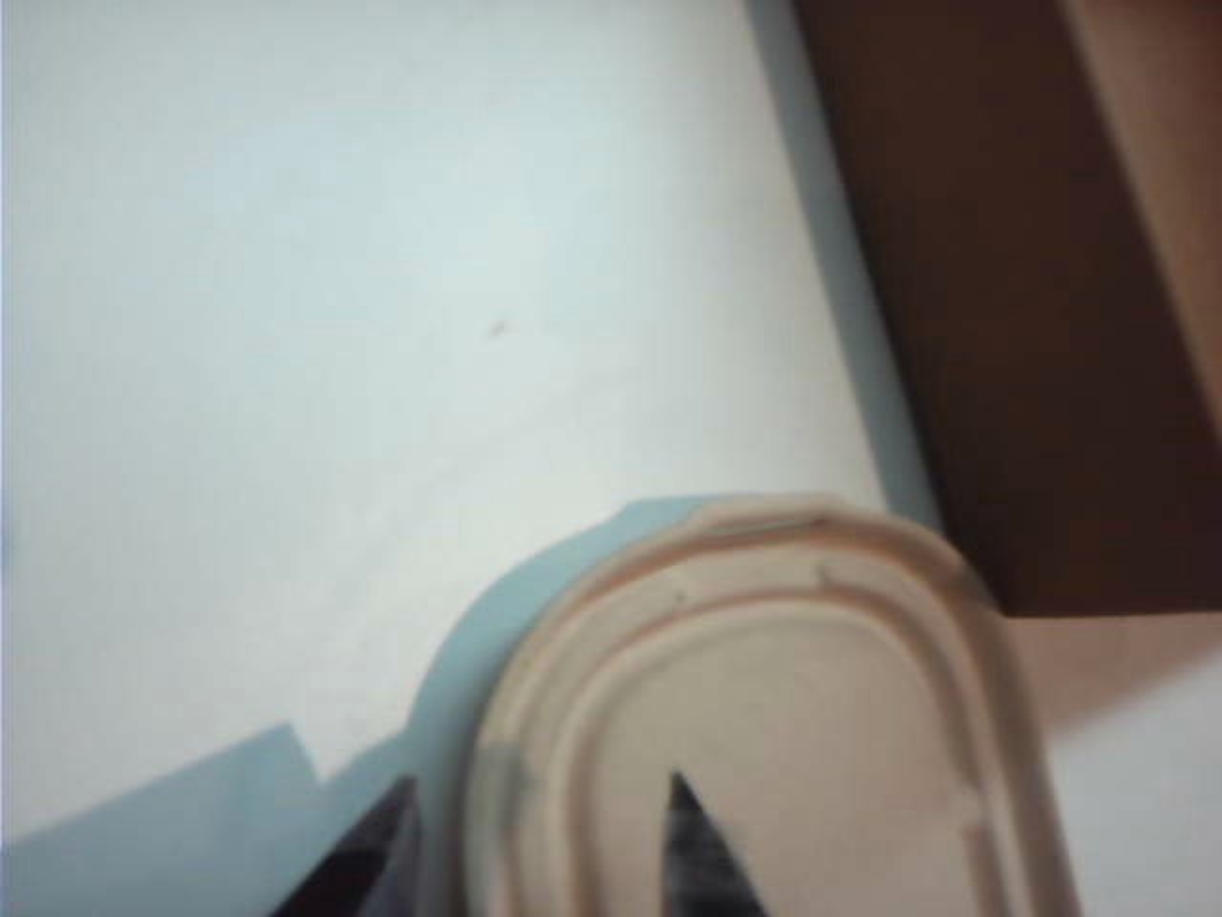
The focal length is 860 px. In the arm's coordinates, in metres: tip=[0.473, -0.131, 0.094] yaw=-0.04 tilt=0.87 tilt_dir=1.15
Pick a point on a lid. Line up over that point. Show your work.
Lid: at (799, 654)
Going straight down, the gripper lands at: (440, 777)
Gap right in the image ≈ 0.070 m
Gap up in the image ≈ 0.023 m
Image right, in the arm's axes = (cos(yaw), sin(yaw)) = (cos(-0.04), sin(-0.04)) = (0.999, -0.040)
Image up, in the arm's axes = (-sin(yaw), cos(yaw)) = (0.040, 0.999)
Move = gap right × image right + gap up × image up = 0.070 × (0.999, -0.040) + 0.023 × (0.040, 0.999) = (0.071, 0.020) m
Goal = tip + move = (0.473, -0.131) + (0.071, 0.020) = (0.544, -0.111) m
Distance to move = √(0.071² + 0.020²) = 0.074 m
Lined up before moving (within 0.02 m)? 0.074 ≥ 0.02, so no
